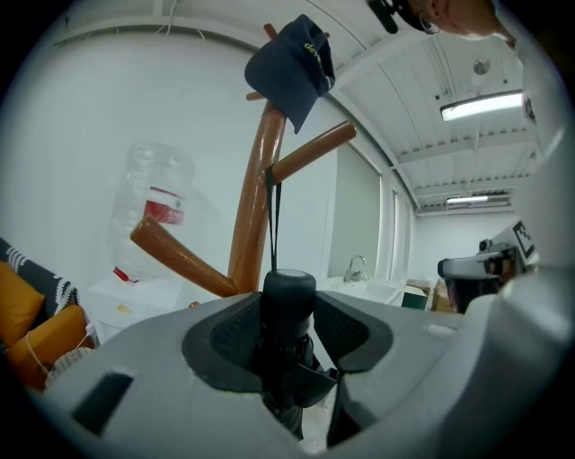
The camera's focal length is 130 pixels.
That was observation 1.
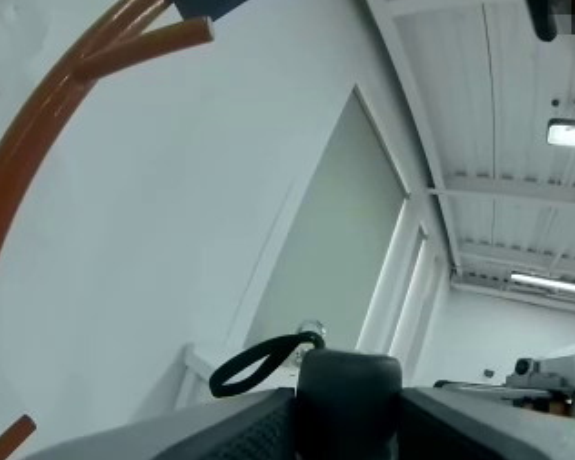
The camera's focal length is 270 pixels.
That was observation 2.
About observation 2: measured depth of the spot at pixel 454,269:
4033 millimeters.
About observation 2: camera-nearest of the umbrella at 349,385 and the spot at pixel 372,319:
The umbrella at 349,385.
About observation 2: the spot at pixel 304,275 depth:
1546 millimeters.
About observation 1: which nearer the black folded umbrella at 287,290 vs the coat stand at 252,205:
The black folded umbrella.
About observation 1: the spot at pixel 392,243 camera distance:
2456 millimeters.
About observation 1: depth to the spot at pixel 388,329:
47 millimeters.
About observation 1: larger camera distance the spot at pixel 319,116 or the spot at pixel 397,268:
The spot at pixel 397,268.
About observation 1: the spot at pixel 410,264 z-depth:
3026 millimeters.
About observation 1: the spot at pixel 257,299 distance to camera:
98 millimeters.
